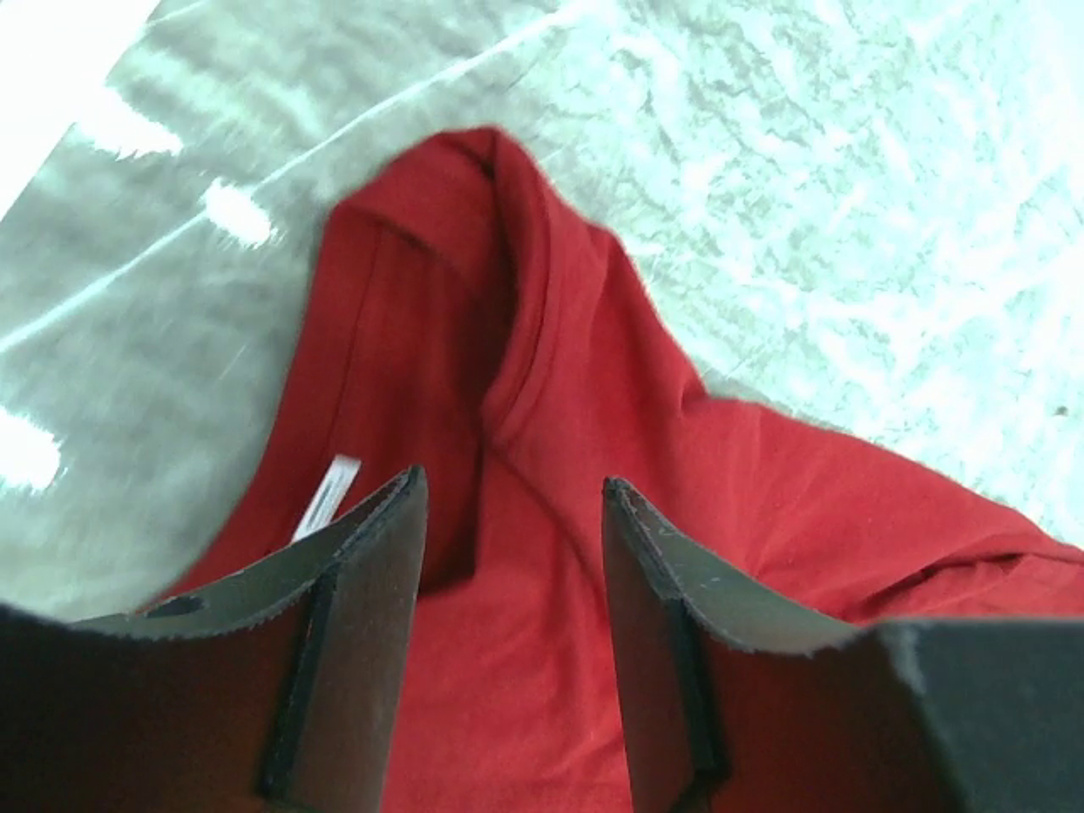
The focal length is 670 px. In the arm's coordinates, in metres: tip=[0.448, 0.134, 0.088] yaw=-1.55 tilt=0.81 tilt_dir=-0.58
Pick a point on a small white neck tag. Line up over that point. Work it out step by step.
Small white neck tag: pixel (344, 470)
Going straight down, the gripper lands at: (415, 423)
Gap right in the picture ~ -0.022 m
Gap up in the picture ~ -0.012 m
Picture right, in the arm's axes = (cos(yaw), sin(yaw)) = (cos(-1.55), sin(-1.55)) = (0.021, -1.000)
Picture up, in the arm's axes = (-sin(yaw), cos(yaw)) = (1.000, 0.021)
Move = gap right * picture right + gap up * picture up = -0.022 * (0.021, -1.000) + (-0.012) * (1.000, 0.021) = (-0.012, 0.022) m
Goal = tip + move = (0.448, 0.134) + (-0.012, 0.022) = (0.436, 0.156) m
Distance to move = sqrt((-0.012)**2 + 0.022**2) = 0.025 m
Lined up already (within 0.02 m)? 0.025 >= 0.02, so no
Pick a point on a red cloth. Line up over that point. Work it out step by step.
Red cloth: pixel (486, 346)
Going straight down, the gripper lands at: (415, 423)
Gap right in the picture ~ 0.022 m
Gap up in the picture ~ 0.024 m
Picture right, in the arm's axes = (cos(yaw), sin(yaw)) = (cos(-1.55), sin(-1.55)) = (0.021, -1.000)
Picture up, in the arm's axes = (-sin(yaw), cos(yaw)) = (1.000, 0.021)
Move = gap right * picture right + gap up * picture up = 0.022 * (0.021, -1.000) + 0.024 * (1.000, 0.021) = (0.024, -0.021) m
Goal = tip + move = (0.448, 0.134) + (0.024, -0.021) = (0.472, 0.113) m
Distance to move = sqrt(0.024**2 + (-0.021)**2) = 0.032 m
Lined up already (within 0.02 m)? 0.032 >= 0.02, so no
